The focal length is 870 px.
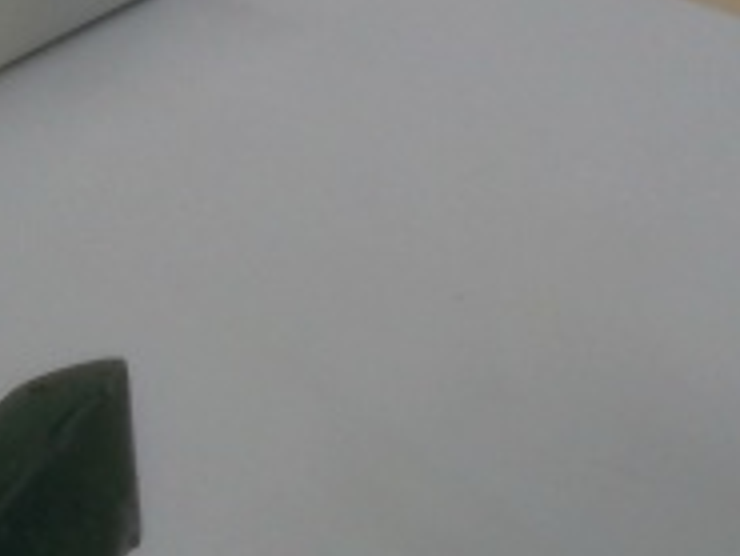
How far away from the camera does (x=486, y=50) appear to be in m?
0.372

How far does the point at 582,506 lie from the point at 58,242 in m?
0.199

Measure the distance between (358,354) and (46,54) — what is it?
23.1cm

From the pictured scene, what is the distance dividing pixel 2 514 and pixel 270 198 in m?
0.250

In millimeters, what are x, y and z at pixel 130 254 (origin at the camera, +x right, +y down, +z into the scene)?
(-81, -8, 299)

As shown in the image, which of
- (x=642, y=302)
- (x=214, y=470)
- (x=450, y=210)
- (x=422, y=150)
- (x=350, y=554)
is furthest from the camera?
(x=422, y=150)

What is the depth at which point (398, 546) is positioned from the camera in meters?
0.213

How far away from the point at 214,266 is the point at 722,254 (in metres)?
0.164

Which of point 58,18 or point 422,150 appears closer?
point 422,150

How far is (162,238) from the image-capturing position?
0.995 feet

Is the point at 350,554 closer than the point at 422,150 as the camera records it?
Yes

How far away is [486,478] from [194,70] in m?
0.234

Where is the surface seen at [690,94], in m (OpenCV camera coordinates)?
(0.124, -0.070, 0.339)

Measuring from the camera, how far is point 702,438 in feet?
0.743

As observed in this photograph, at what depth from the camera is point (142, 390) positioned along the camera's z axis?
0.256 meters

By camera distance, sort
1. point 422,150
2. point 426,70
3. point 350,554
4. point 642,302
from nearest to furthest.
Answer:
point 350,554 → point 642,302 → point 422,150 → point 426,70

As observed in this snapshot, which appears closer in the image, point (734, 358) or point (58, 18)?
point (734, 358)

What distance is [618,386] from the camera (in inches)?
9.55

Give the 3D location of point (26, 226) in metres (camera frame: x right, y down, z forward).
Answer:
(-0.122, -0.018, 0.314)

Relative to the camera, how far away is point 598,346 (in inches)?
9.98

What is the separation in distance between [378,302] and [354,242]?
0.097ft

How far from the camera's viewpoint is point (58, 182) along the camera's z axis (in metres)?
0.331

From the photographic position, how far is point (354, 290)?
0.278 metres
